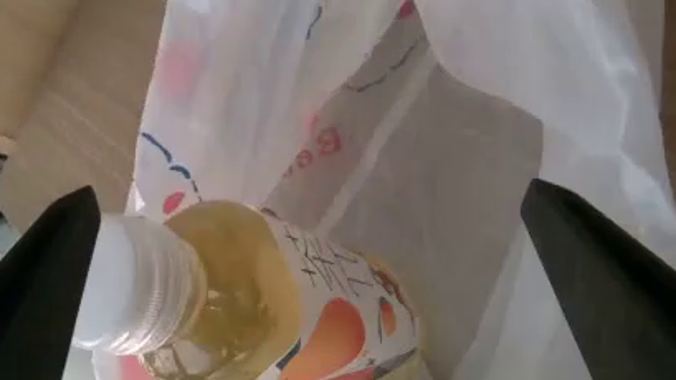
**Question:** What is the distance between the camera and the point at (218, 256)?
**Answer:** about 16.1 centimetres

**Question:** If I'm looking through this camera, how far away is the point at (66, 182)?
**Answer:** about 37.6 centimetres

**Question:** Estimate the distance from the camera to the bottle at (253, 306).
**Answer:** about 15.8 centimetres

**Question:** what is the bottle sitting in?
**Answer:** a white plastic bag

**Question:** How much distance lies between the point at (101, 182) and the bottle at (253, 306), point to point?
**Answer:** about 24.2 centimetres

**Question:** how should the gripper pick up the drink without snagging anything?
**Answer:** grip it firmly around the body and lift it slowly, keeping the thin plastic clear of the fingers.

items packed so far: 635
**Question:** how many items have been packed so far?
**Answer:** 635 items have been packed so far.

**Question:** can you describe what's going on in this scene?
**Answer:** a bottle of yellowish liquid with a white top and a fruit-decorated label is in a thin, see-through white plastic bag with red and blue printing. the bag is open on a wood-look surface, and two dark gripper fingers come in from the left and right edges.

